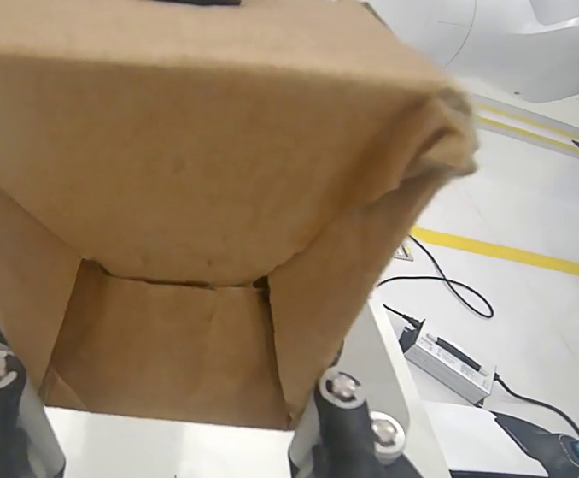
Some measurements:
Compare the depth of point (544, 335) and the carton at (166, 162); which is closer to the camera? The carton at (166, 162).
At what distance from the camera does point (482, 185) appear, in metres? 2.569 m.
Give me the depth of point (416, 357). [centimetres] 133.0 cm.
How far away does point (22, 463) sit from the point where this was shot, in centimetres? 5.9 cm.
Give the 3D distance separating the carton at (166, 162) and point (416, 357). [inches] 54.3 in.
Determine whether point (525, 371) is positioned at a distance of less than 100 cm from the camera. Nope.
